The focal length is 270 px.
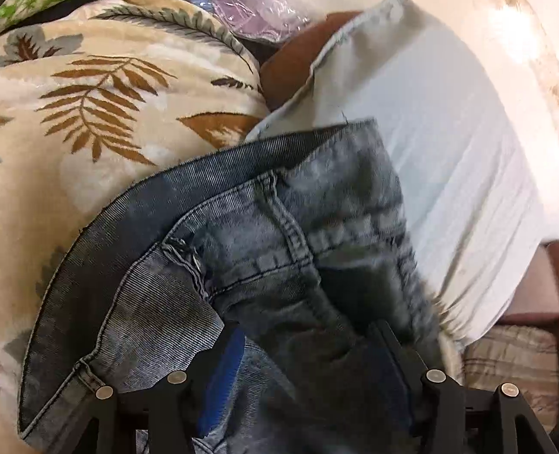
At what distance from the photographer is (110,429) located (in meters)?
0.046

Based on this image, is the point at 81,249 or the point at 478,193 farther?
the point at 478,193

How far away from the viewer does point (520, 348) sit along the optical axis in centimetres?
44.3

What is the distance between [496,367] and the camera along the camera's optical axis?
0.440 meters

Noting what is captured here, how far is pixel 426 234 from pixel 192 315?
1.008ft

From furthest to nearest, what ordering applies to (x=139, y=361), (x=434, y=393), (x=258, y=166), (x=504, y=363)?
(x=504, y=363)
(x=258, y=166)
(x=139, y=361)
(x=434, y=393)

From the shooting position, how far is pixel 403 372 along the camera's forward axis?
7.1 cm

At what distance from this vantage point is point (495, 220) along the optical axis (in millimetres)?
343

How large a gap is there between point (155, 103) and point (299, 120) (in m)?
0.146

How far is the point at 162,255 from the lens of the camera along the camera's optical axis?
0.528 feet

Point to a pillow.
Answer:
(439, 168)

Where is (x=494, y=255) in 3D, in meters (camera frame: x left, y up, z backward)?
(-0.391, -0.041, -0.371)

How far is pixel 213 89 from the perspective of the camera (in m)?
0.255

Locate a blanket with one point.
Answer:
(64, 104)

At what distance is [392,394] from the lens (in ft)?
0.234

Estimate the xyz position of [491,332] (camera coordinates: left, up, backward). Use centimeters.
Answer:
(-58.1, -27.7, -52.0)

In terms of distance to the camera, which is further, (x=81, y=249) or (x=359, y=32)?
(x=359, y=32)

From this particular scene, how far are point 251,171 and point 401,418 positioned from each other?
0.537 feet

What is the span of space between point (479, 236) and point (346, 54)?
340 mm
